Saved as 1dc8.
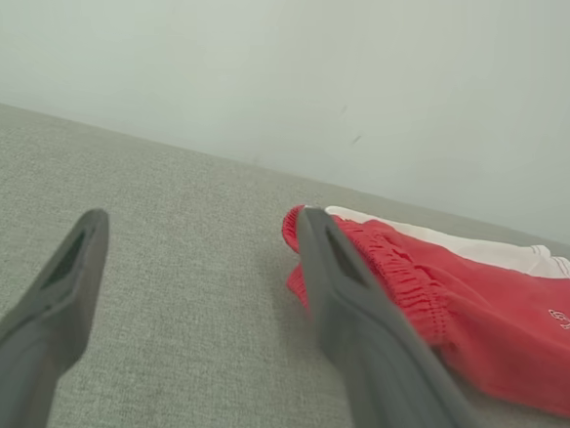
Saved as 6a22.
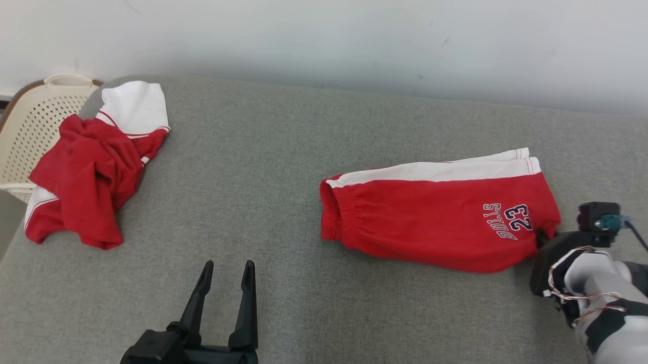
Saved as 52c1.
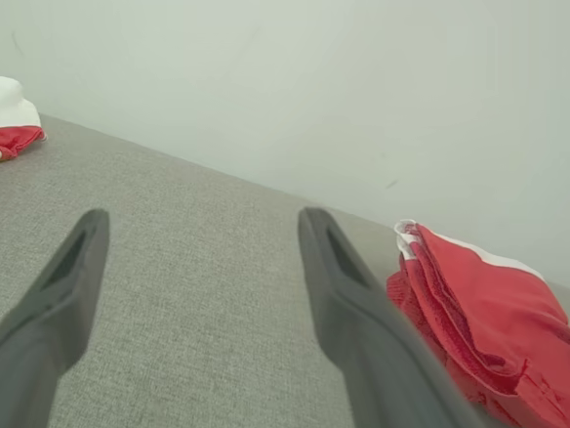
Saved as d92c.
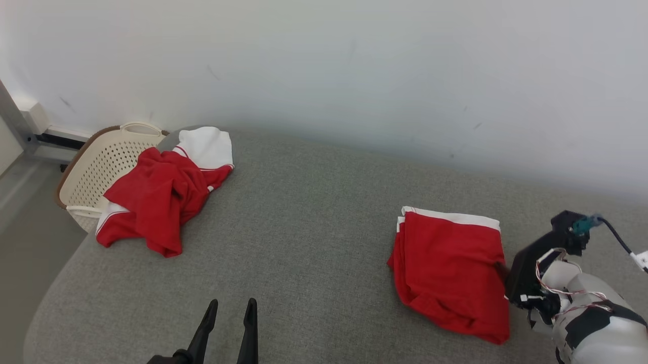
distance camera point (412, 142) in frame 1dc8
About 26.7 inches.
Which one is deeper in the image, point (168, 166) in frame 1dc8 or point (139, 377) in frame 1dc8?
Point (168, 166) in frame 1dc8, it's more distant.
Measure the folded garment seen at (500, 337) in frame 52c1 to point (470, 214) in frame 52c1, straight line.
My estimate is 18.6 inches.
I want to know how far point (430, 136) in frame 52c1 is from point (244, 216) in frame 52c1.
Close to 15.0 inches.
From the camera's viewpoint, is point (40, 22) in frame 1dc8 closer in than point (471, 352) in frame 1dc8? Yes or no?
No
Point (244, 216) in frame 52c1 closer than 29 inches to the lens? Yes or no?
Yes
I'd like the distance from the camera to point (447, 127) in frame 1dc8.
Estimated at 26.5 inches.
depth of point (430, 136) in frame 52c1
It's about 28.1 inches away.
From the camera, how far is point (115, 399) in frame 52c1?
Point (115, 399) in frame 52c1 sits about 9.1 inches away.
